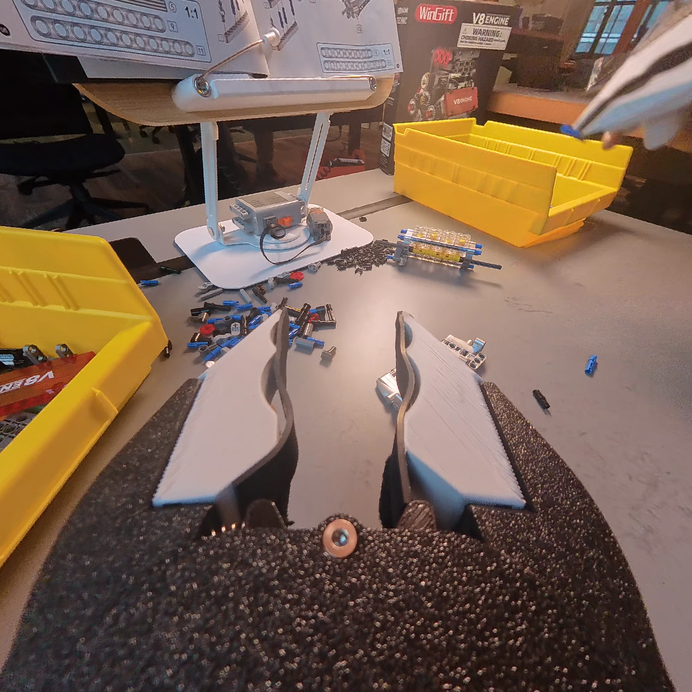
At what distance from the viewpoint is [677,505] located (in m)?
0.18

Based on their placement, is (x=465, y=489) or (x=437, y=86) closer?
(x=465, y=489)

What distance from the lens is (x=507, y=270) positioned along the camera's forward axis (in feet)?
1.25

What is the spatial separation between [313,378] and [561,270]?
1.165ft

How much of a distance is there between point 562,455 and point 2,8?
383mm

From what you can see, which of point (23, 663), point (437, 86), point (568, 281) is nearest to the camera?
point (23, 663)

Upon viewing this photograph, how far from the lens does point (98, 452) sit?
0.19 meters

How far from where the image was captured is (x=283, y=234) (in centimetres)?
36.1

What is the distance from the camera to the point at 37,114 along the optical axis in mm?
1474

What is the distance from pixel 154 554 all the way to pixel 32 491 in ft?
0.47

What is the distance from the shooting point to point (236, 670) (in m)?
0.04

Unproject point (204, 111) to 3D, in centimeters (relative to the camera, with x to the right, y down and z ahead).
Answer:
(-11.0, -18.3, 23.6)

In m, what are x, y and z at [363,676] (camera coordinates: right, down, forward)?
(0.002, 0.042, 0.038)

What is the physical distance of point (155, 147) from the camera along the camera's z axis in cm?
322.3

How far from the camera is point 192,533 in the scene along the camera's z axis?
56 mm

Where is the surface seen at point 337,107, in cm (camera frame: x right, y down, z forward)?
(-0.8, -25.1, 31.9)

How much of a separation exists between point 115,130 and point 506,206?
15.762 ft

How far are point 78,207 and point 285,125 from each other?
1.17 m

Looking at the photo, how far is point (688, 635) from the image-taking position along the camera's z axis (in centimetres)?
14.2

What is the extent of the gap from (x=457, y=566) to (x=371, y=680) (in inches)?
0.76

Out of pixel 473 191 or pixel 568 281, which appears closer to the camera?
pixel 568 281

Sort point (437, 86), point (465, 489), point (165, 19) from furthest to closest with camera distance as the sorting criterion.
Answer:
point (437, 86) > point (165, 19) > point (465, 489)

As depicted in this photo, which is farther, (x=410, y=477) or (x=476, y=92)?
(x=476, y=92)
